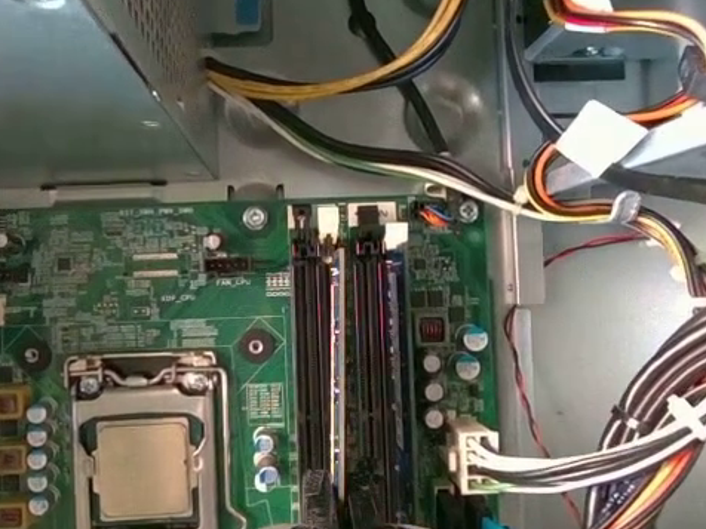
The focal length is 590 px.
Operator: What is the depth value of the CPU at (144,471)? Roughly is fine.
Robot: 0.19m
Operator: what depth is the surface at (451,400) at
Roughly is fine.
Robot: 0.20m
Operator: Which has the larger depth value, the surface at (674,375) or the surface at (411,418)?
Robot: the surface at (411,418)
